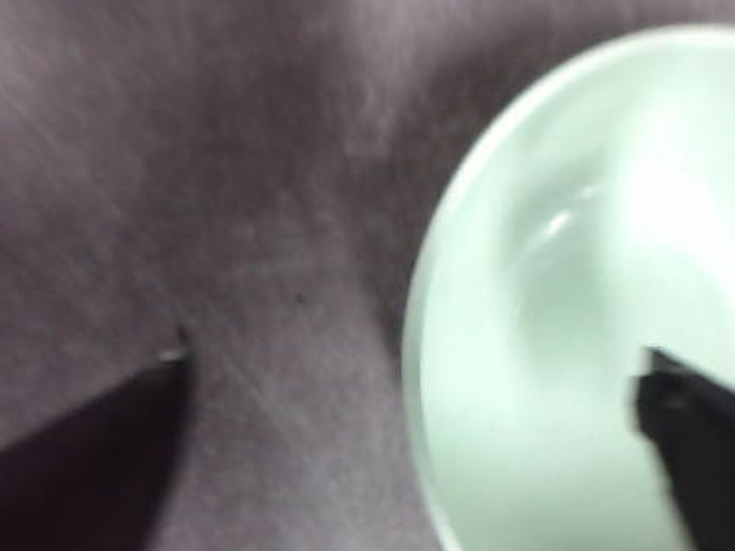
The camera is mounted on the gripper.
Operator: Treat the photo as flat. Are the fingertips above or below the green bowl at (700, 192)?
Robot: below
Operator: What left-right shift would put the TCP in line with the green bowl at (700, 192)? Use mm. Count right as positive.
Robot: +78
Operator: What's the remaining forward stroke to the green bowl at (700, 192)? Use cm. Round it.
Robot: 8
